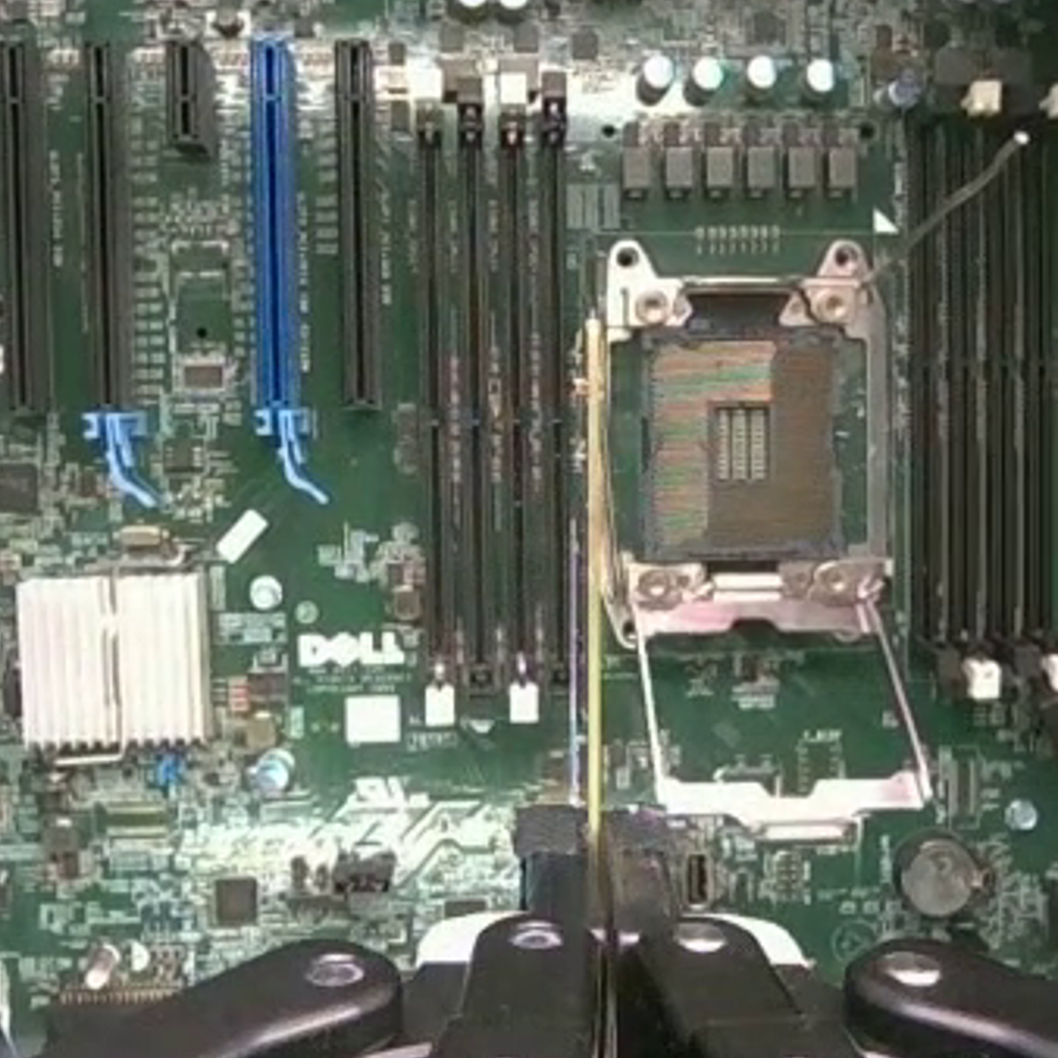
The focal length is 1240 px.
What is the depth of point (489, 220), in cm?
30.8
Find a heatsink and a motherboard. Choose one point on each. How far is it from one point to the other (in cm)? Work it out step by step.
Heatsink: pixel (111, 643), depth ≈ 30.2 cm
Motherboard: pixel (446, 408), depth ≈ 30.9 cm
Offset across the image ≈ 10.0 cm
Depth offset = 30.9 − 30.2 = 0.7 cm
Distance = √(offset across the image² + depth offset²) = √(10.0² + 0.7²) = 10.0 cm
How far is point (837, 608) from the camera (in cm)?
31.2
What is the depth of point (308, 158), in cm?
30.7
